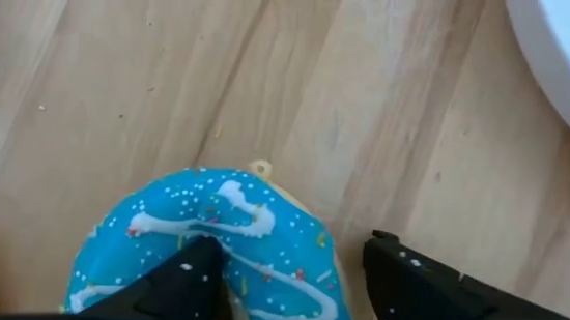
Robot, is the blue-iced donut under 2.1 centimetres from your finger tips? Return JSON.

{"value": false}

